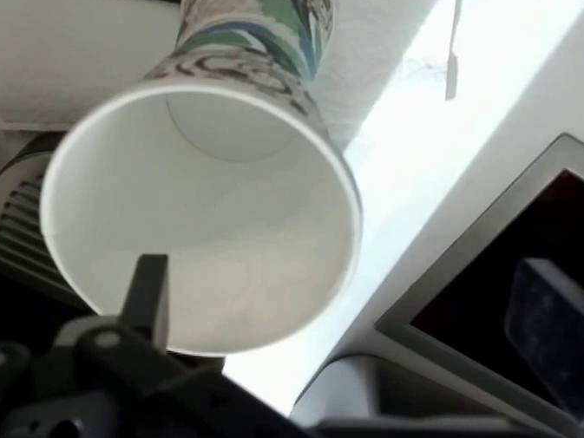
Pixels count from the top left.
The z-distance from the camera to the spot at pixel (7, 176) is 15 inches.
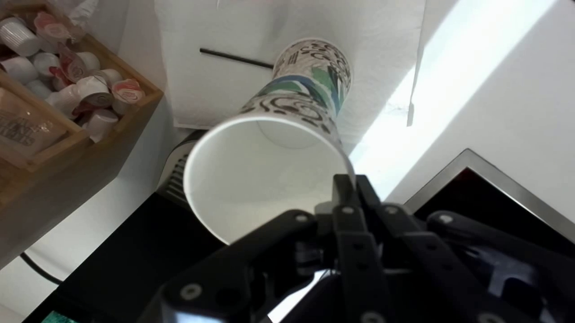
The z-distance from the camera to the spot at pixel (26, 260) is 25 inches.
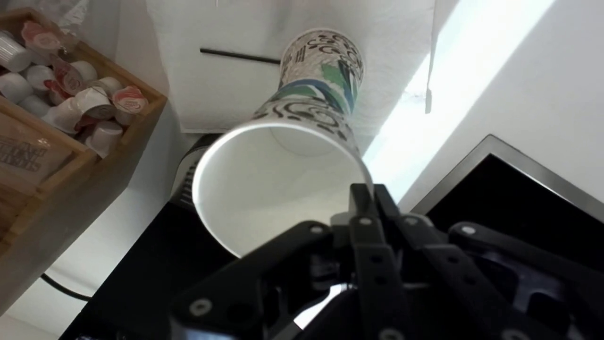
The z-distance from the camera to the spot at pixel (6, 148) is 11 inches.
